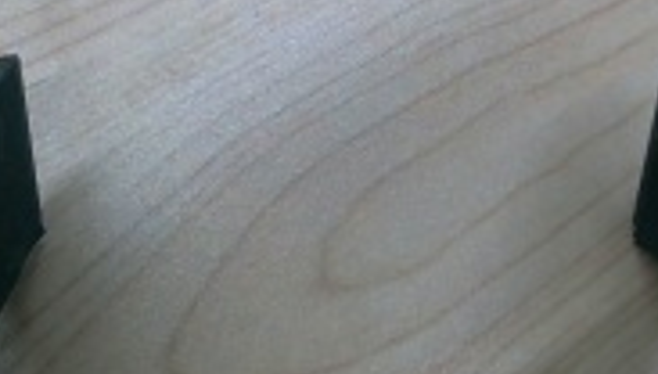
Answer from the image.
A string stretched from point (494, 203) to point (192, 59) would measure 46 mm.
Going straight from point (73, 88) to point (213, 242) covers 30 mm.
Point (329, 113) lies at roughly 108 mm from the camera.
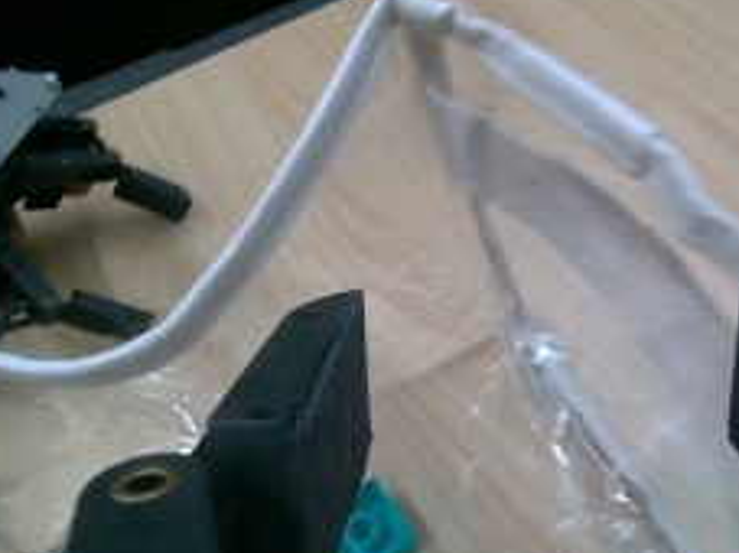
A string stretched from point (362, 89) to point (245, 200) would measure 288 mm.
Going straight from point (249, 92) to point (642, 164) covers 400 mm.
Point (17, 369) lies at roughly 144 mm from the camera.
